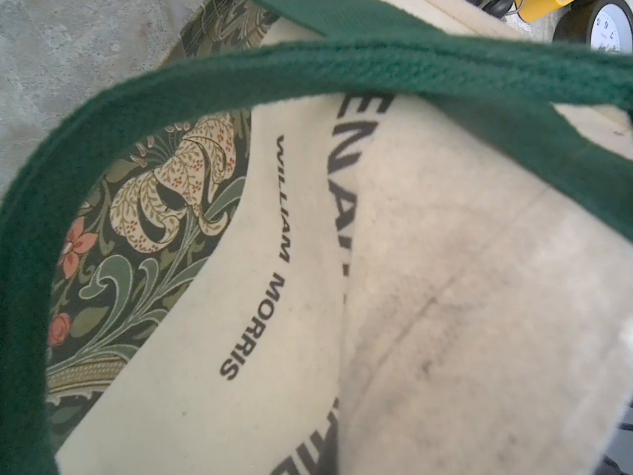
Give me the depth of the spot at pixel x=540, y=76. Roughly 5 centimetres from the viewpoint.
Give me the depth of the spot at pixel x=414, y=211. Roughly 6 centimetres from the viewpoint.
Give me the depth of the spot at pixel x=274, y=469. Roughly 10 centimetres from the viewpoint.
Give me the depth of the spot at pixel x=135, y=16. Roughly 25 centimetres from the viewpoint.
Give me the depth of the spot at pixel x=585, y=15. Roughly 40 centimetres from the viewpoint.
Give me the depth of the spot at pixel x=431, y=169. Roughly 6 centimetres from the viewpoint.
